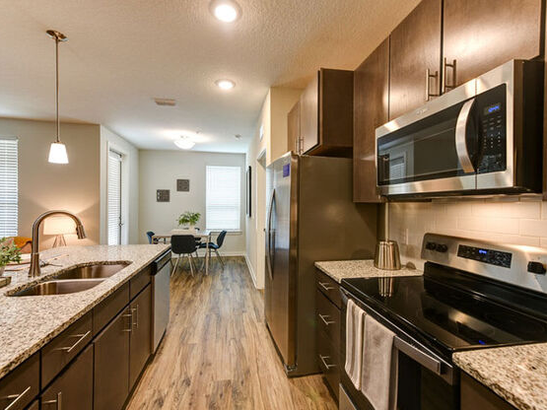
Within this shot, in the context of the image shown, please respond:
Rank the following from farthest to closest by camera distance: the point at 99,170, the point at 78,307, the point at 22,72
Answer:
the point at 99,170
the point at 22,72
the point at 78,307

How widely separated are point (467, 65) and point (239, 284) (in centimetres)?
394

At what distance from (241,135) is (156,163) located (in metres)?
2.66

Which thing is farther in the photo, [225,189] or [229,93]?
[225,189]

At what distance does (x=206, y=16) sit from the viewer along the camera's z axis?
1.86 m

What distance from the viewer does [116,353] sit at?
1.43 meters

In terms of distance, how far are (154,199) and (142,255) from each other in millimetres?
4665

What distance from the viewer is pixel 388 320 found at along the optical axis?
1.05 metres

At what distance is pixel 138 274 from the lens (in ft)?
5.83

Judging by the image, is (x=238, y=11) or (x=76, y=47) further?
(x=76, y=47)

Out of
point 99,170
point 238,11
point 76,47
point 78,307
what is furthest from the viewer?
point 99,170

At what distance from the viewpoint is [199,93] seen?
3181 mm

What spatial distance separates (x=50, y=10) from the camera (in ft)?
5.91

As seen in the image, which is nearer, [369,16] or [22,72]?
[369,16]

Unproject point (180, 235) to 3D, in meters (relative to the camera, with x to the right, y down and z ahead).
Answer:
(-1.64, 0.53, 4.57)

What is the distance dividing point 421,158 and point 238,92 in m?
2.53

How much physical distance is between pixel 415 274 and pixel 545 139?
1.04 m

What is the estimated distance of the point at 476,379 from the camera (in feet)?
2.26

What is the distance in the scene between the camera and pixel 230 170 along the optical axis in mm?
6696

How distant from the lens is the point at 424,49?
1.23 m

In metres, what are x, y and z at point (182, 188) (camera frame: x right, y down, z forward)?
(-2.26, -0.41, 6.45)

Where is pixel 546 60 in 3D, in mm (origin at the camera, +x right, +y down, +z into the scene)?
(829, -439, 794)

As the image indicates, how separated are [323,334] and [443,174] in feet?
4.21
